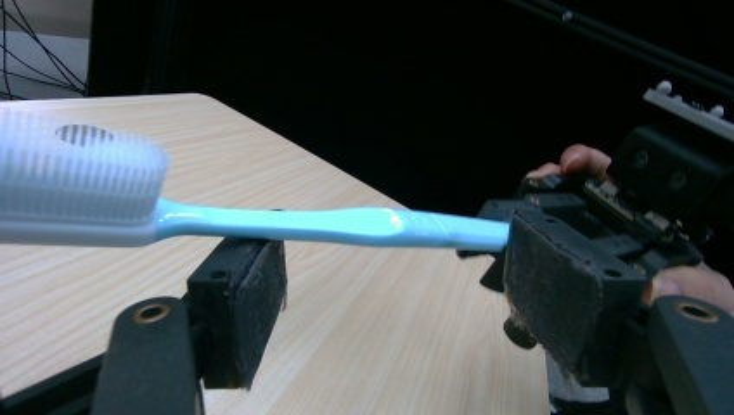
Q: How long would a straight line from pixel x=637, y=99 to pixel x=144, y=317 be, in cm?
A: 86.7 cm
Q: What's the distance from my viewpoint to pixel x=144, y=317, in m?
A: 0.063 m
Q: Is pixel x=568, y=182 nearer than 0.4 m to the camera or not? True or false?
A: True
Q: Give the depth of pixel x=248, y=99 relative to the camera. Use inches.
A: 45.7 in
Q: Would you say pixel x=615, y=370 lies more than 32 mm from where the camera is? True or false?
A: True
